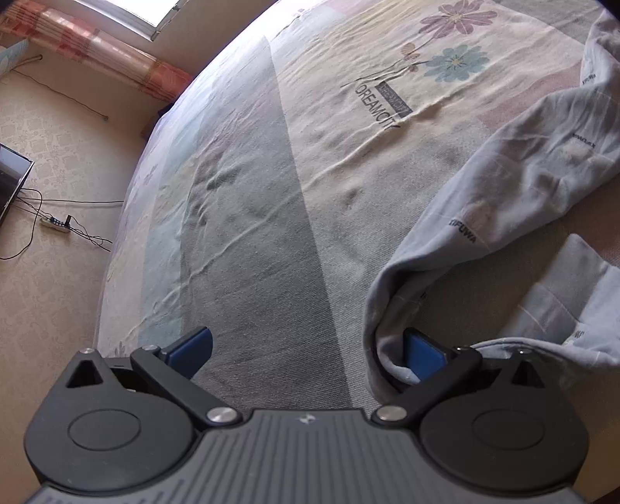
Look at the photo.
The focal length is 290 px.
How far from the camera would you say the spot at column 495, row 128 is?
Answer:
0.167 meters.
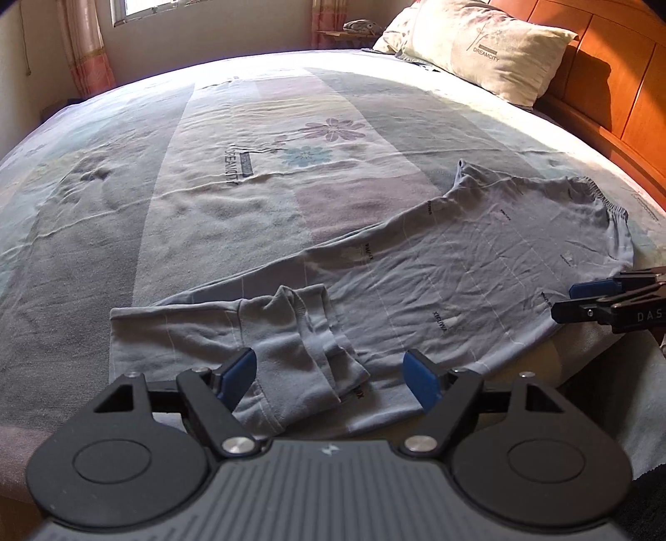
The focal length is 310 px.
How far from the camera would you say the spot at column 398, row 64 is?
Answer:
0.995 meters.
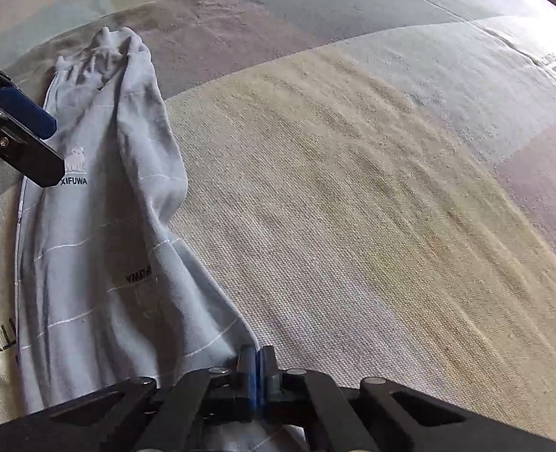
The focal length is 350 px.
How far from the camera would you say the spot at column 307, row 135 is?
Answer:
0.228 meters.
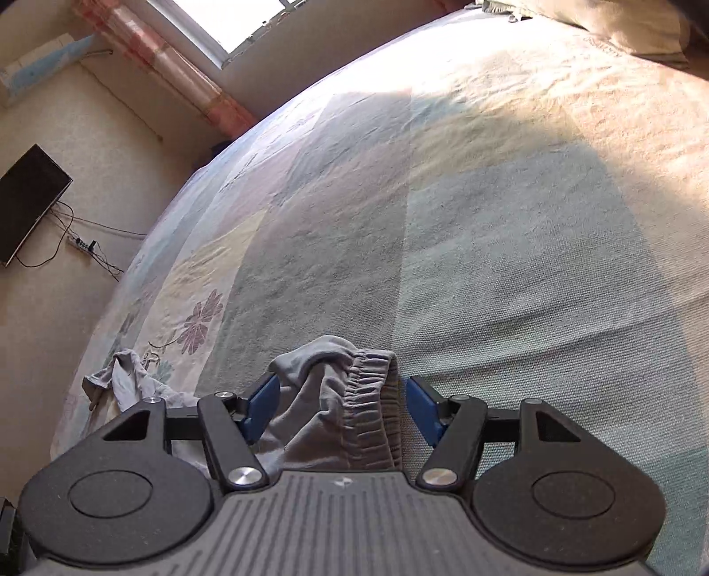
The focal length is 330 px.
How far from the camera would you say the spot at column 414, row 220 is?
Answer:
0.269 meters.
